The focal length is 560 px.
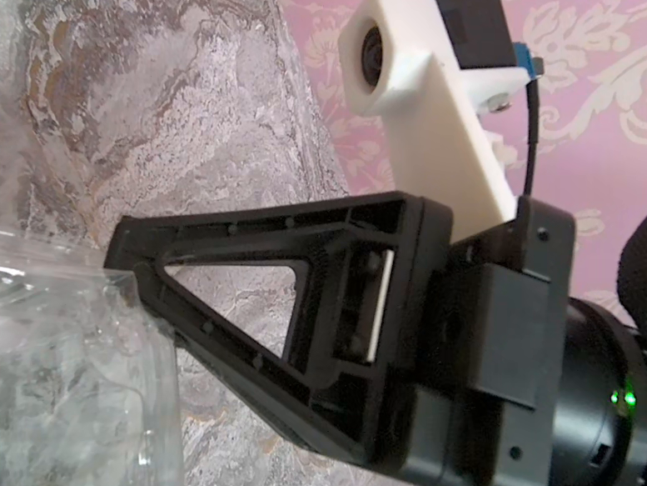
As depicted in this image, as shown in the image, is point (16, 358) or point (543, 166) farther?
point (543, 166)

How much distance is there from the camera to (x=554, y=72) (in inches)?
17.40

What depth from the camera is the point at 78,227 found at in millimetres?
203

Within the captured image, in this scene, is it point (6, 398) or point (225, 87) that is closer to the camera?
point (6, 398)

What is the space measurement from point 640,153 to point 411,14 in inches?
12.98

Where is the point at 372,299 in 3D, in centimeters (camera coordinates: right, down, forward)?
(1.1, 1.3, 14.2)

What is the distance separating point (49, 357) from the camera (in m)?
0.181

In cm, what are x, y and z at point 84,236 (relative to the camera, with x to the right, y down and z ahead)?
(-9.4, -0.2, 20.5)

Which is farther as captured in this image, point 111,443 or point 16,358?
point 111,443

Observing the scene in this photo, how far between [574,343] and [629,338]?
0.076ft

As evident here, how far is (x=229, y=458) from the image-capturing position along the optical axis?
0.253m

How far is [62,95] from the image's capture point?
0.210 metres

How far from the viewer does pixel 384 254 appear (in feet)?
0.470

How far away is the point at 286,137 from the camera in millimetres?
365

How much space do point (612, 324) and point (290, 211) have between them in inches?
3.83

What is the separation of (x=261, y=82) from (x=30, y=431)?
244 millimetres

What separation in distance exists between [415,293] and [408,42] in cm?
7.9

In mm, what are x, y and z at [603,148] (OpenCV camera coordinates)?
(199, -63, 454)

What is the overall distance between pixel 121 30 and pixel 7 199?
104 millimetres

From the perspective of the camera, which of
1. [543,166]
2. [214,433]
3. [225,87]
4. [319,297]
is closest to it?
[319,297]

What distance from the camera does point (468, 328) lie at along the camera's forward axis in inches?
5.06

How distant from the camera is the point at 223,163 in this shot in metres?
0.298

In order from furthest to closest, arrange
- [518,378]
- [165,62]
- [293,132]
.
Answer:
[293,132] → [165,62] → [518,378]
